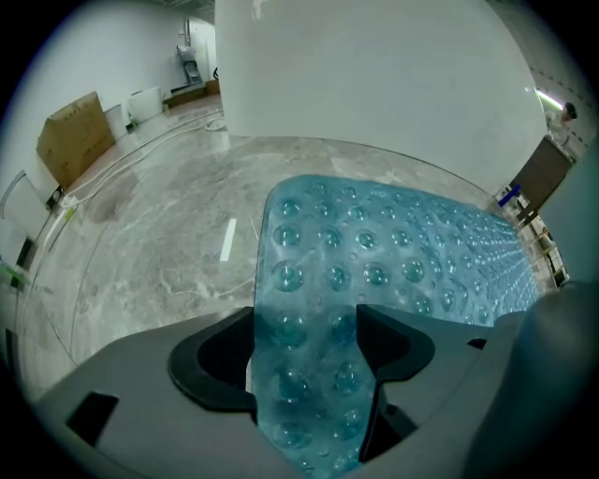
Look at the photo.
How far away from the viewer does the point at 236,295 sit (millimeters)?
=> Close to 108 millimeters.
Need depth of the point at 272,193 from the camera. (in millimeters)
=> The point at 272,193 sits about 174 millimeters away.
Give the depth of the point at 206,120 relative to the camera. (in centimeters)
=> Close to 38.2 centimeters.
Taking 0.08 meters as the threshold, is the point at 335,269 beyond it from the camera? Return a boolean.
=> True
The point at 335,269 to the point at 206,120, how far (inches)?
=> Somewhere around 26.5 inches.
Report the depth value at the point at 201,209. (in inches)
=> 6.0 inches from the camera.
